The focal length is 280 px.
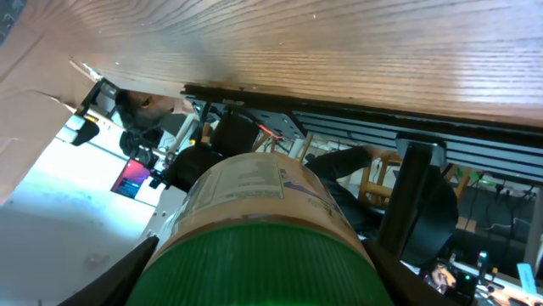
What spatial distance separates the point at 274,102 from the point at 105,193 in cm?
366.1

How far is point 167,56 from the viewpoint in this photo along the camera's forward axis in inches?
16.95

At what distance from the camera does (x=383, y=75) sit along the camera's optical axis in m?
0.243

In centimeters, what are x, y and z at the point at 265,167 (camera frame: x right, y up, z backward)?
(-0.1, -0.6, -9.5)

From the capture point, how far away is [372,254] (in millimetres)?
76

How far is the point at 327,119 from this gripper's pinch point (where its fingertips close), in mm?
261

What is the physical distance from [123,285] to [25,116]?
83.7 centimetres

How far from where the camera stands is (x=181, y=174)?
359 millimetres

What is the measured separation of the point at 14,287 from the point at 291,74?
13.291 feet

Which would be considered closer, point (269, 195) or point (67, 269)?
point (269, 195)

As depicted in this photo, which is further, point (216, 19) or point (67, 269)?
point (67, 269)

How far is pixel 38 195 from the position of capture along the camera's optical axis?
299.5 centimetres

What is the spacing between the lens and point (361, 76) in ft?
0.849

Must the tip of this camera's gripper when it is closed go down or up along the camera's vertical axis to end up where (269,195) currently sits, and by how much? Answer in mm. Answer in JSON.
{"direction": "up", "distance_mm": 22}

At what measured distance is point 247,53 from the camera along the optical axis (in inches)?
12.45

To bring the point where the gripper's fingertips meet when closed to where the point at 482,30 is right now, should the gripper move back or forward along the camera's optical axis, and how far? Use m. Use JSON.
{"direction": "forward", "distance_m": 0.071}

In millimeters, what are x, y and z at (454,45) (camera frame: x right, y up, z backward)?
(125, 72, -184)

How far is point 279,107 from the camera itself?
368 millimetres

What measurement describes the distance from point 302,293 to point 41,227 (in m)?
3.979

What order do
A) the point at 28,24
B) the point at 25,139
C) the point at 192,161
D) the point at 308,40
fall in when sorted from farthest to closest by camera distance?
the point at 25,139 → the point at 28,24 → the point at 192,161 → the point at 308,40

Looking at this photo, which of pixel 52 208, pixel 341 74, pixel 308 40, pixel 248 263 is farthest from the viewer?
pixel 52 208

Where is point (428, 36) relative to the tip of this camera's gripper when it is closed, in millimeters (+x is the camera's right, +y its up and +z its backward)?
(109, 113, -92)

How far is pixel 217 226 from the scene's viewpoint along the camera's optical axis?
0.068 metres

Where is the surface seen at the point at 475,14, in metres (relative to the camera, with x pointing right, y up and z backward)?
(0.120, 0.080, -0.159)

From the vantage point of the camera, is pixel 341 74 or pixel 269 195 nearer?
pixel 269 195

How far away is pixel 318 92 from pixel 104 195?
373.8cm

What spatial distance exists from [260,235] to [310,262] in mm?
13
